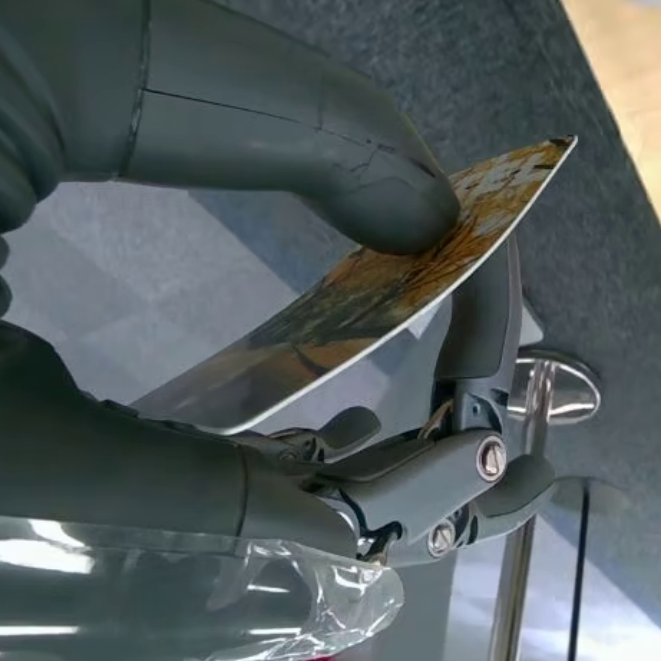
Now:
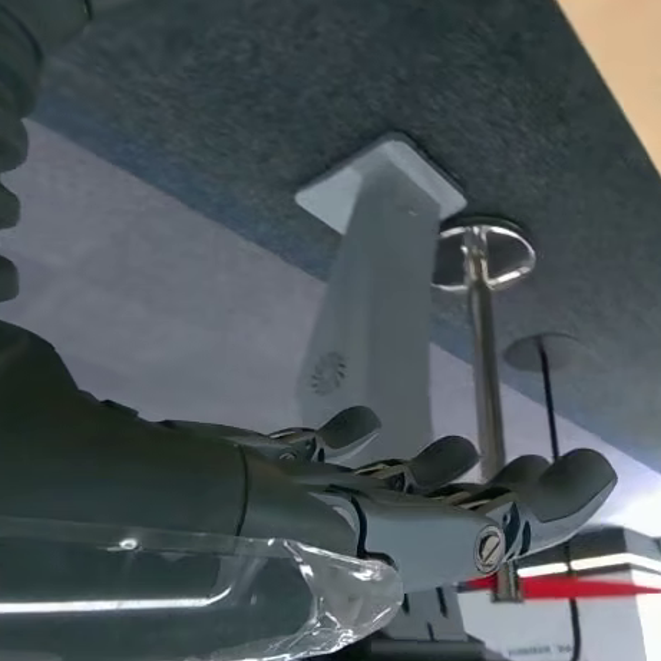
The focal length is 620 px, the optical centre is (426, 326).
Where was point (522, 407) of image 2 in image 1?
[553, 544]
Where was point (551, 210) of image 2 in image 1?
[627, 363]
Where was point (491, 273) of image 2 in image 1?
[553, 406]
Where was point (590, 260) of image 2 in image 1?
[656, 419]
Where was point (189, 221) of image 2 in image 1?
[276, 288]
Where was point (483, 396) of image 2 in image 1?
[515, 536]
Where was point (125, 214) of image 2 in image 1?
[220, 268]
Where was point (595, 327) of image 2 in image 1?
[647, 485]
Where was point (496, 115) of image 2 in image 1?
[594, 264]
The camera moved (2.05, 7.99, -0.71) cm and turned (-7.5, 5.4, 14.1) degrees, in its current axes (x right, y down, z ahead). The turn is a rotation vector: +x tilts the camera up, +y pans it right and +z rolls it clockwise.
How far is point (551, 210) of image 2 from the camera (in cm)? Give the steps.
In image 1: (627, 363)
Lens distortion: small
With the camera's turn undone = (627, 363) rotated by (7.5, -5.4, -14.1) degrees = (559, 240)
Shift in y = 240 - 210 = 30 px
Pixels from centre = 240 - 326 = -86 px
Depth = (focal length · move down - pixels from centre · move ahead) / shift = (620 · 7.99 - (-86) · (-0.71)) / 30 = (4953.8 - 61.06) / 30 = 4892.74 / 30 = 163.1 cm
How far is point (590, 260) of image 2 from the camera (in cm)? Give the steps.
In image 1: (656, 419)
Lens distortion: small
With the camera's turn undone = (656, 419) rotated by (7.5, -5.4, -14.1) degrees = (596, 287)
Shift in y = 287 - 260 = 27 px
Pixels from centre = 287 - 326 = -39 px
Depth = (focal length · move down - pixels from centre · move ahead) / shift = (620 · 7.99 - (-39) · (-0.71)) / 27 = (4953.8 - 27.69) / 27 = 4926.11 / 27 = 182.4 cm
